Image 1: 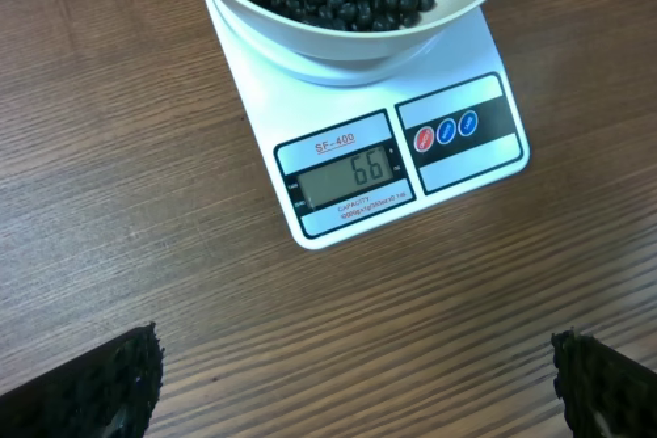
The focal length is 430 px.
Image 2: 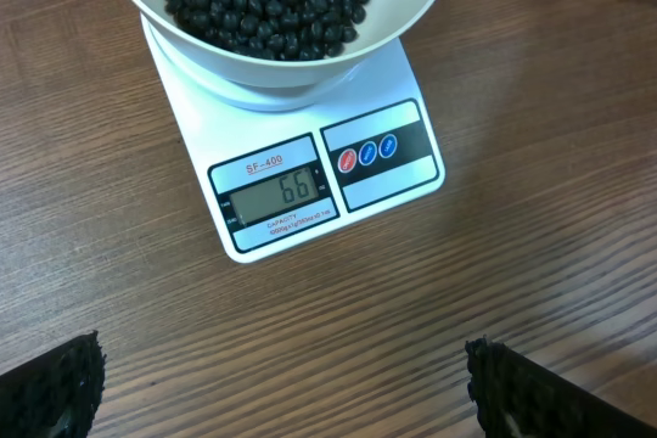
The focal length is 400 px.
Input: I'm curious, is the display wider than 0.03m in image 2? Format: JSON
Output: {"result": false}
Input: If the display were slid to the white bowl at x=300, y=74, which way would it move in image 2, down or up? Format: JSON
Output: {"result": "up"}
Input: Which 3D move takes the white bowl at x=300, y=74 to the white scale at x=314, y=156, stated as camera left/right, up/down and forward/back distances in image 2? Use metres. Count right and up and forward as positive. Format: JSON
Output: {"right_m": 0.009, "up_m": -0.024, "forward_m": 0.070}
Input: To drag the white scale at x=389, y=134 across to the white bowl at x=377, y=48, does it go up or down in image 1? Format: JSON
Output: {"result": "up"}
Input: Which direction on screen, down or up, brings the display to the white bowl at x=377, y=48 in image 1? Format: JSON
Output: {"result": "up"}
